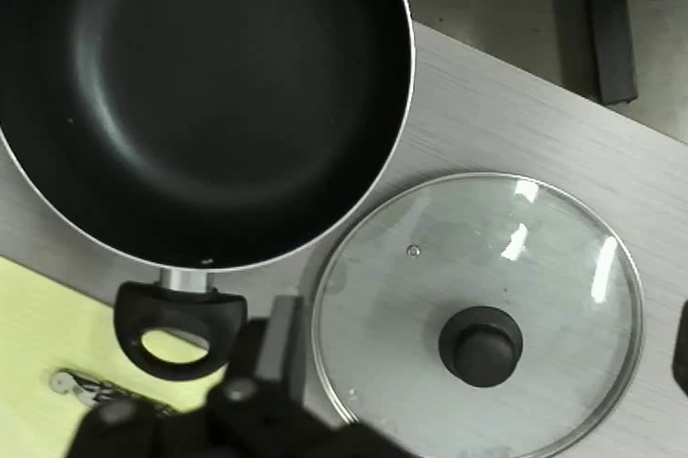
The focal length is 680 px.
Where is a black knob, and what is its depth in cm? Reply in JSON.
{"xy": [481, 341], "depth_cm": 46.0}
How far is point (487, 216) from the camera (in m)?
0.495
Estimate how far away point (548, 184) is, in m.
0.483
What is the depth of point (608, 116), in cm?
47.3
